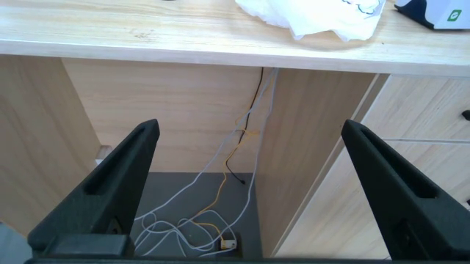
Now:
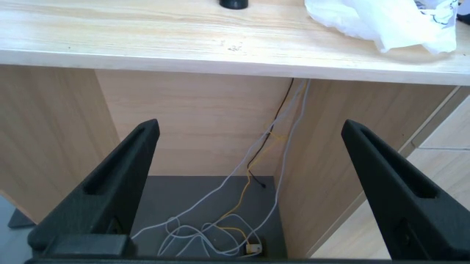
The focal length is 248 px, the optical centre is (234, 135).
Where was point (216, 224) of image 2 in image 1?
[192, 220]
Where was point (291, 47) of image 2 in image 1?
[201, 34]
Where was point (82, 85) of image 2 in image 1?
[49, 79]
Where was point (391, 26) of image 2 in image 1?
[295, 12]
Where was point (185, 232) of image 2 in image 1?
[161, 228]
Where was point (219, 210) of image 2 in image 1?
[196, 205]
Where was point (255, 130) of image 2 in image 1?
[229, 126]
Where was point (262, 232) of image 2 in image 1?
[237, 227]
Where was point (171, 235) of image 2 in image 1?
[146, 230]
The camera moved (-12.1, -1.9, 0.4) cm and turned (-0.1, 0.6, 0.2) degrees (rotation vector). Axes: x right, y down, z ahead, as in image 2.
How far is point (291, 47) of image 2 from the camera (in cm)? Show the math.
Same point in image 1: (201, 34)
Lens distortion: small
With the camera's turn undone = (201, 34) rotated by (0.1, -0.6, -0.2) degrees = (198, 33)
Shift in x = 198 - 291 = -93 px
Pixels from centre = 198 - 234 = -36 px
Depth = (focal length · move right - pixels from centre · move ahead) / shift = (248 · (-12.1) - (-36) · 0.4) / (-93) = (-3000.8 - (-14.4)) / (-93) = -2986.4 / (-93) = 32.1 cm
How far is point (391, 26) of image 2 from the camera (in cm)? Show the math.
Same point in image 1: (295, 12)
Lens distortion: small
With the camera's turn undone = (295, 12) rotated by (0.1, -0.6, -0.2) degrees = (292, 12)
Shift in x = 292 - 391 = -99 px
Pixels from centre = 292 - 234 = 58 px
Depth = (focal length · move right - pixels from centre · move ahead) / shift = (248 · (-12.1) - 58 · 0.4) / (-99) = (-3000.8 - 23.2) / (-99) = -3024 / (-99) = 30.5 cm
